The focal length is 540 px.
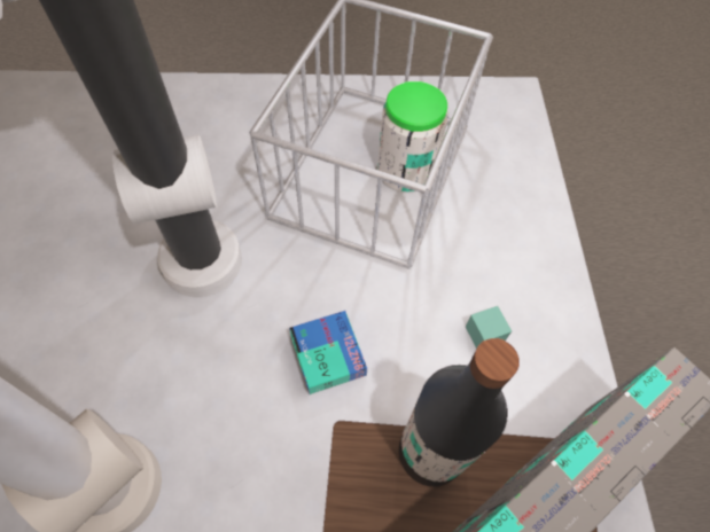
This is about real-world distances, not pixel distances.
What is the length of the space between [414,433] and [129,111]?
0.377m

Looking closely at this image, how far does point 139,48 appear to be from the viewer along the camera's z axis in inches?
16.63

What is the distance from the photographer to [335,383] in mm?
651

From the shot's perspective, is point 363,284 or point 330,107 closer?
point 363,284

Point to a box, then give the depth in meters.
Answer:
[328,352], 0.653 meters

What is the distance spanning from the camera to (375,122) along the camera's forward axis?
883mm

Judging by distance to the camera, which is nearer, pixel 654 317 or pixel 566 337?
pixel 566 337

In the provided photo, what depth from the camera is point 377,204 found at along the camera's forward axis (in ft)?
2.135

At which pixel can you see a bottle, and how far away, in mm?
[458, 415], 422 mm

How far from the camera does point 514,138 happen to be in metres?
0.873

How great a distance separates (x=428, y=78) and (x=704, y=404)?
2.206 feet

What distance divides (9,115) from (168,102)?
0.548m

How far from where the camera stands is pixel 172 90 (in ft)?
2.980

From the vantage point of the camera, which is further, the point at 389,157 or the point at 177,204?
the point at 389,157

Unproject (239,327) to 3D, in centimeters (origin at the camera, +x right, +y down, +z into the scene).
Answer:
(-14.8, 7.9, 69.6)

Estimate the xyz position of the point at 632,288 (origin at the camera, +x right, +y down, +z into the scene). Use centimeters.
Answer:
(78.0, 6.3, 152.7)

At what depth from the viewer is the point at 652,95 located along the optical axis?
1.922m

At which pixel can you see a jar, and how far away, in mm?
(412, 131), 703 mm

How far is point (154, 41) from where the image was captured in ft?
6.554

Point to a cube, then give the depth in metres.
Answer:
(488, 326), 0.665 metres

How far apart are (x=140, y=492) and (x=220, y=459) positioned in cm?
8.9
